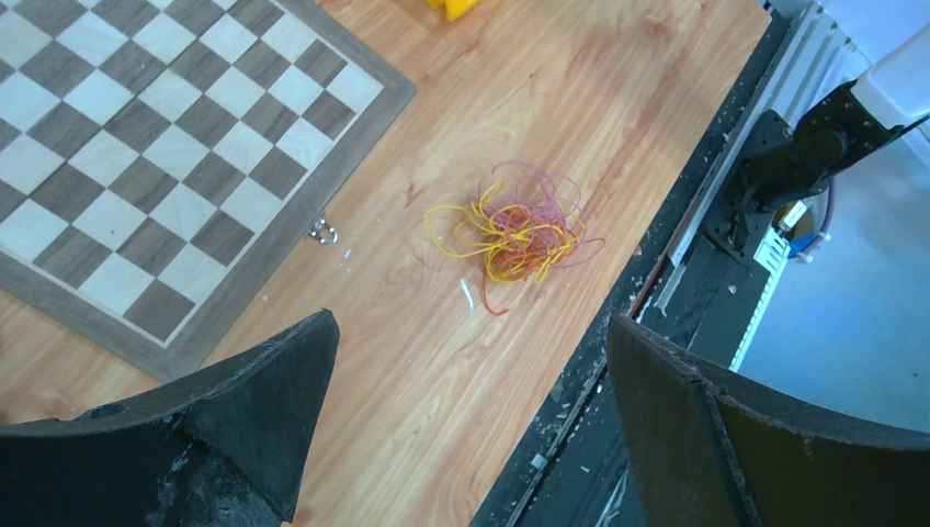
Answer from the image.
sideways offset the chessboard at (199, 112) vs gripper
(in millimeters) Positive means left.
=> +196
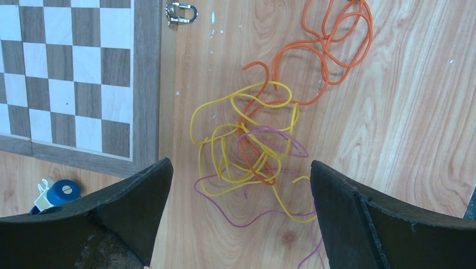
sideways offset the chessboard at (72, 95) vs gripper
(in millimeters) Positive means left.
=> +154
